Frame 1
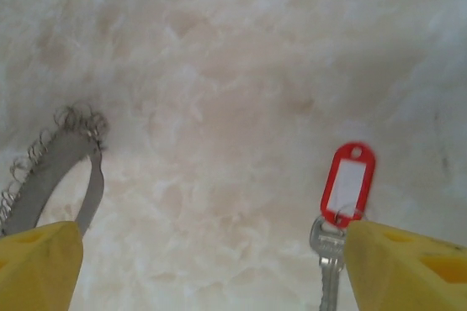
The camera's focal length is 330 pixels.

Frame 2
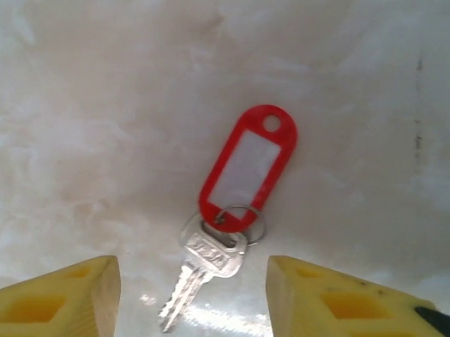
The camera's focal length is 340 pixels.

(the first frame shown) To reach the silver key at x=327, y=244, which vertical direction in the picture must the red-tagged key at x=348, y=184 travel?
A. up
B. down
B
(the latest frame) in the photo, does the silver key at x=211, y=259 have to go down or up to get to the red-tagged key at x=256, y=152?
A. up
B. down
A
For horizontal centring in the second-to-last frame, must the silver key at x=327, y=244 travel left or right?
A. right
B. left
B
